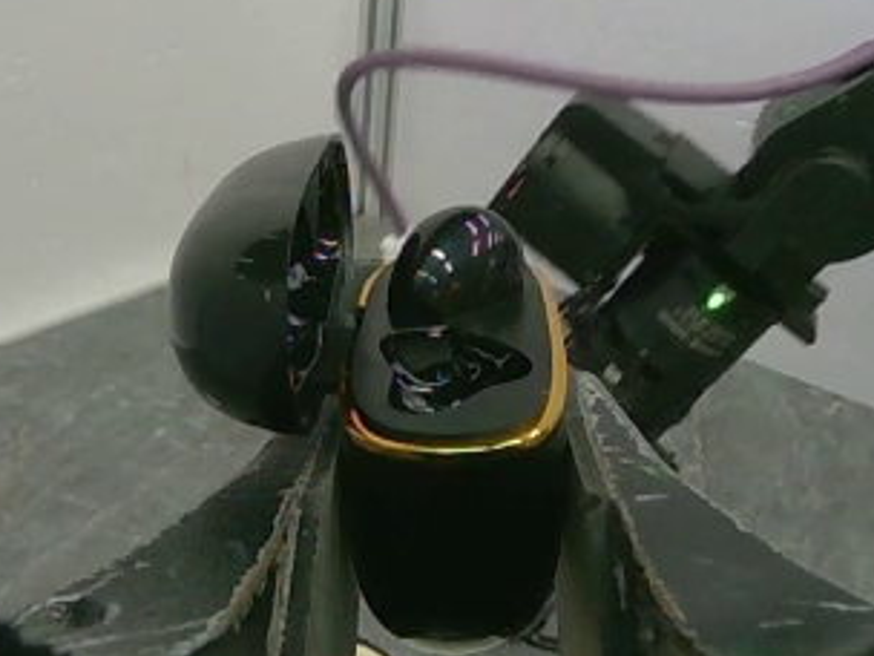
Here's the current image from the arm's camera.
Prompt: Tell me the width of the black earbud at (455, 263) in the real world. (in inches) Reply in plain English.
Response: The real-world width of the black earbud at (455, 263) is close to 0.6 in.

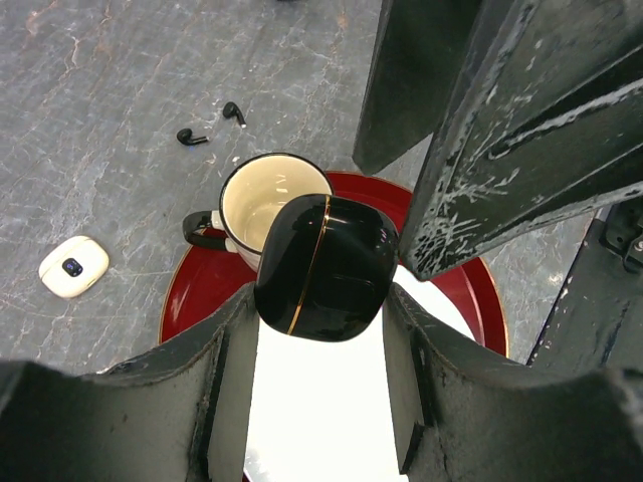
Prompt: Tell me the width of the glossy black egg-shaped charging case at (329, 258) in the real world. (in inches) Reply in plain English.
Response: The real-world width of the glossy black egg-shaped charging case at (329, 258) is close to 1.7 in.

